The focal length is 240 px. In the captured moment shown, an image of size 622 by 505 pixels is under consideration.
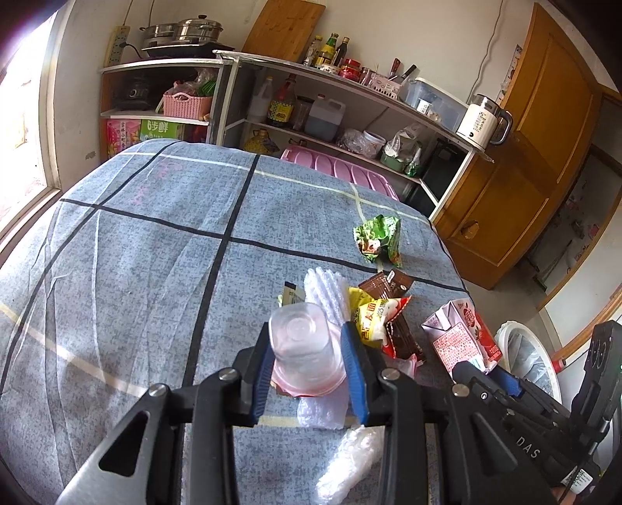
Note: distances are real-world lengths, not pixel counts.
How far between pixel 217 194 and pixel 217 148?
14.7 centimetres

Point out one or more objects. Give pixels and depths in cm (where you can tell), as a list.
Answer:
- table (136, 253): 17.1 cm
- clear cup (301, 338)

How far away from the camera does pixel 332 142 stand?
1.085 metres

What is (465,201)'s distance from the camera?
1.032 m

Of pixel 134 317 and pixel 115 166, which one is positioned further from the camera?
pixel 115 166

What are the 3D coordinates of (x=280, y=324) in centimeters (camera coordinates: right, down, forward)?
(-1.4, 2.9, 11.6)

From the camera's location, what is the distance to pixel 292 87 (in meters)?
0.900

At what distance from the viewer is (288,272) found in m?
0.216

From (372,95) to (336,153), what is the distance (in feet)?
1.449

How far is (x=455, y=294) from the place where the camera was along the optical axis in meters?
0.279

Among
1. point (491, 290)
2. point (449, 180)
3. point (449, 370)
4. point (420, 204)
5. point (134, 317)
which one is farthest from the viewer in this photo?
point (491, 290)

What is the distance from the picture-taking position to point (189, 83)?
682 millimetres

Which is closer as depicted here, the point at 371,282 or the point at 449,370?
the point at 449,370

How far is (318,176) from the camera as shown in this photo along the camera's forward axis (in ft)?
1.246

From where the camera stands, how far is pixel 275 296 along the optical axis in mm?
194

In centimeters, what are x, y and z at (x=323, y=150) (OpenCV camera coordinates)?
(8.2, -60.2, 112.7)

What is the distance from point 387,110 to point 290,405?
1391 mm

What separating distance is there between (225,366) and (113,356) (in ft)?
0.265
